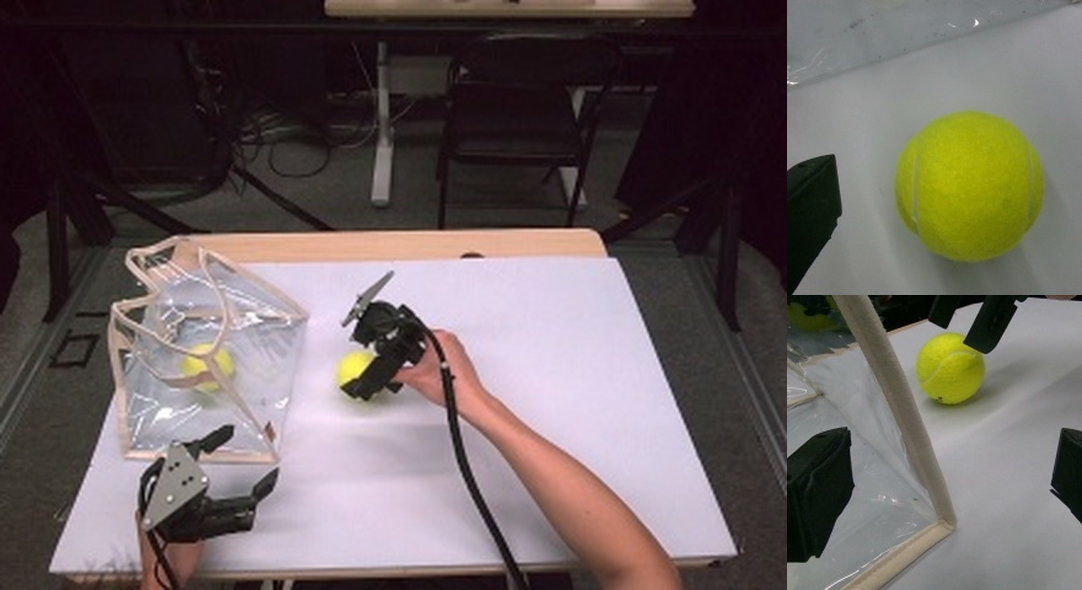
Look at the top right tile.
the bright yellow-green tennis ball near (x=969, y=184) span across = 6.0 centimetres.
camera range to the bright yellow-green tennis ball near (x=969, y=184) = 9.3 centimetres.
